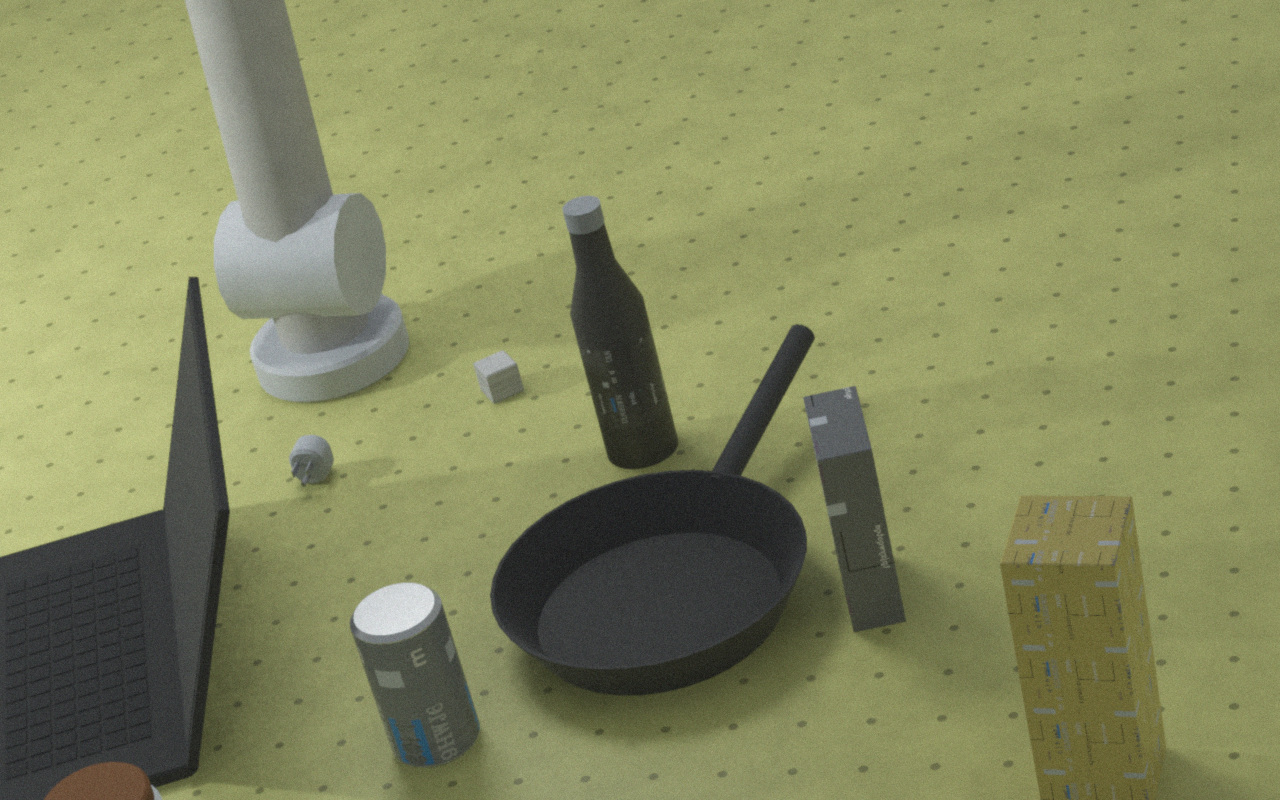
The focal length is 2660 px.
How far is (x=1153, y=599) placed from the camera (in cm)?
188.4

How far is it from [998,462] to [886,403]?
136 mm

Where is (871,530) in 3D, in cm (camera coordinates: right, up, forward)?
(16.3, -9.2, 187.6)

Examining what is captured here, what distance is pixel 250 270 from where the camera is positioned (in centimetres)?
231.3

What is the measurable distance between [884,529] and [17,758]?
2.202 feet

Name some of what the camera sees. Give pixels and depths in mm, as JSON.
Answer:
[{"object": "laptop", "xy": [121, 617], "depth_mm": 2117}, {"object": "plug", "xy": [311, 459], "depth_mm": 2227}]

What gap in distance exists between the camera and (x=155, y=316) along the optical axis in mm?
2557

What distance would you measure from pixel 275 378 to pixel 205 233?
1.243 ft

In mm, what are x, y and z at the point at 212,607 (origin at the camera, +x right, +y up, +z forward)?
(-301, -146, 1875)

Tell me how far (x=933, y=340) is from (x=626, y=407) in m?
0.28

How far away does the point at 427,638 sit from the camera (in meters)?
1.84

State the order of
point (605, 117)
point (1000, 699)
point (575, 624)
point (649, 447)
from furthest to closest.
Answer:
1. point (605, 117)
2. point (649, 447)
3. point (575, 624)
4. point (1000, 699)

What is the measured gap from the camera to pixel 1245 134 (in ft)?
7.90

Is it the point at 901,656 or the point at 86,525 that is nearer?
the point at 901,656

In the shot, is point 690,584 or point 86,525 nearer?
point 690,584

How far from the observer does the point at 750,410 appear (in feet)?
6.87

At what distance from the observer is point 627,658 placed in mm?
1948

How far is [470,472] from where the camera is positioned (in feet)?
7.25
